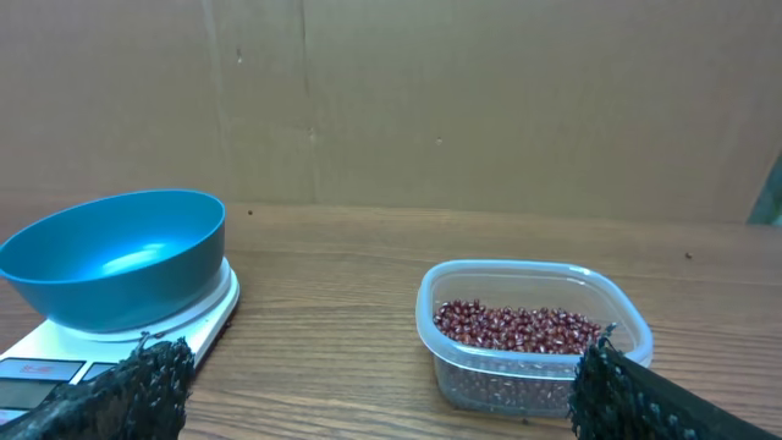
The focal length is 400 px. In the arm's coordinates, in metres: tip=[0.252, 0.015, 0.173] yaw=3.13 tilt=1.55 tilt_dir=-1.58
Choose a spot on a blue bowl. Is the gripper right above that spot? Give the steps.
Blue bowl: pixel (110, 248)
Going straight down, the gripper lands: below the image
Gap right in the image ~ -0.280 m
Gap up in the image ~ 0.270 m
Image right, in the arm's axes = (cos(yaw), sin(yaw)) = (cos(3.13), sin(3.13)) = (-1.000, 0.012)
Image up, in the arm's axes = (-sin(yaw), cos(yaw)) = (-0.012, -1.000)
Move = gap right * image right + gap up * image up = -0.280 * (-1.000, 0.012) + 0.270 * (-0.012, -1.000) = (0.277, -0.273) m
Goal = tip + move = (0.252, 0.015) + (0.277, -0.273) = (0.529, -0.258) m
Length of the move = sqrt(0.277**2 + (-0.273)**2) = 0.389 m
Lined up (within 0.02 m)? 0.389 >= 0.02, so no
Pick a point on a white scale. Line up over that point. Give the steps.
White scale: pixel (61, 355)
Going straight down, the gripper lands: below the image
Gap right in the image ~ -0.260 m
Gap up in the image ~ 0.161 m
Image right, in the arm's axes = (cos(yaw), sin(yaw)) = (cos(3.13), sin(3.13)) = (-1.000, 0.012)
Image up, in the arm's axes = (-sin(yaw), cos(yaw)) = (-0.012, -1.000)
Move = gap right * image right + gap up * image up = -0.260 * (-1.000, 0.012) + 0.161 * (-0.012, -1.000) = (0.258, -0.164) m
Goal = tip + move = (0.252, 0.015) + (0.258, -0.164) = (0.510, -0.149) m
Length of the move = sqrt(0.258**2 + (-0.164)**2) = 0.306 m
Lined up before moving (within 0.02 m)? 0.306 >= 0.02, so no
